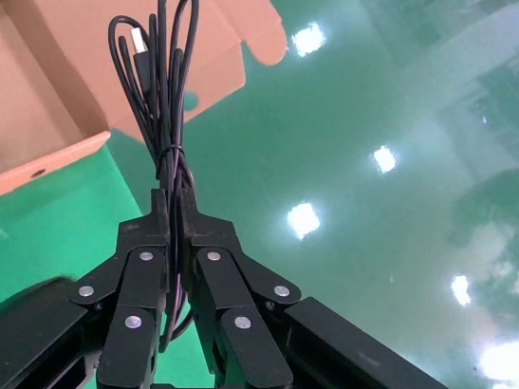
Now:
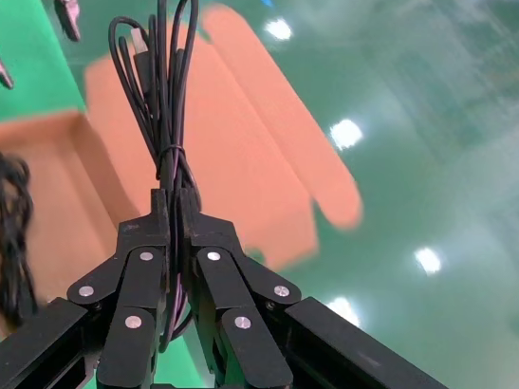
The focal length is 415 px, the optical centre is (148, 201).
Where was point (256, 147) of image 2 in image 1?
hidden
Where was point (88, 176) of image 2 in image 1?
[24, 41]
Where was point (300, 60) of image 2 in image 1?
out of view
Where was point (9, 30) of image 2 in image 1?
out of view
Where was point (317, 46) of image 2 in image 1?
out of view
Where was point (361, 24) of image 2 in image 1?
out of view
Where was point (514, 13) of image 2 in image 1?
out of view
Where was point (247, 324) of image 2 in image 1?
on the gripper
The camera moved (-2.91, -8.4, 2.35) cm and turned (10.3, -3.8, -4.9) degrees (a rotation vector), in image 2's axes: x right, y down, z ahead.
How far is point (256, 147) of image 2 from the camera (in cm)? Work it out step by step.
Same point in image 1: hidden, so can't triangulate
Estimated depth ≈ 45.6 cm
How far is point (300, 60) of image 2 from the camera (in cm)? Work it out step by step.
Same point in image 1: out of view, so can't triangulate
Estimated depth ≈ 145.6 cm
